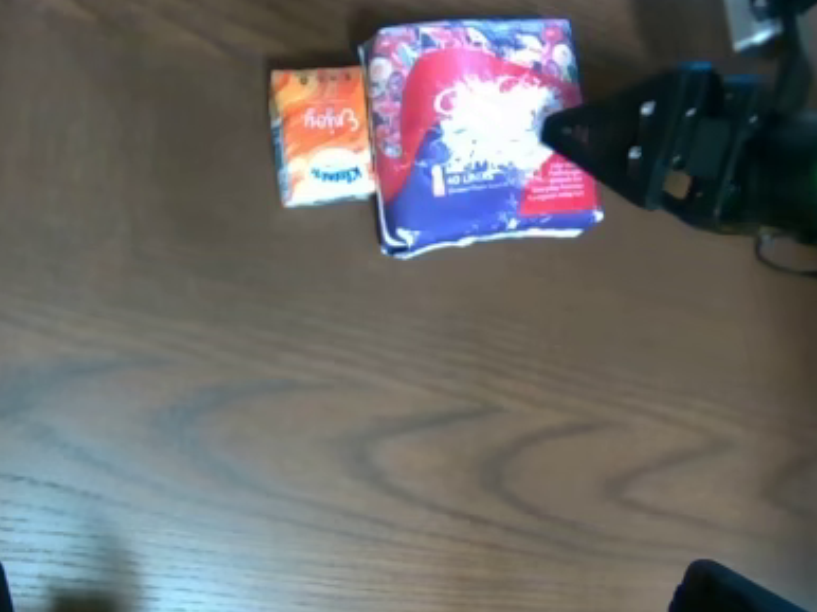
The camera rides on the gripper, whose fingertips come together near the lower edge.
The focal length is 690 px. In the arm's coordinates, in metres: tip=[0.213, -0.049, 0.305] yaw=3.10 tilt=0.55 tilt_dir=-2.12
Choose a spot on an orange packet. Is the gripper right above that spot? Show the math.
Orange packet: pixel (318, 98)
Spot straight below the gripper: (177, 417)
Gap right in the image ≈ 0.072 m
Gap up in the image ≈ 0.182 m
Image right, in the arm's axes = (cos(yaw), sin(yaw)) = (cos(3.10), sin(3.10)) = (-0.999, 0.042)
Image up, in the arm's axes = (-sin(yaw), cos(yaw)) = (-0.042, -0.999)
Move = gap right × image right + gap up × image up = 0.072 × (-0.999, 0.042) + 0.182 × (-0.042, -0.999) = (-0.080, -0.179) m
New position = tip + move = (0.213, -0.049) + (-0.080, -0.179) = (0.133, -0.228) m
Distance to move = √((-0.080)² + (-0.179)²) = 0.196 m
Lined up (within 0.02 m)? 0.196 ≥ 0.02, so no
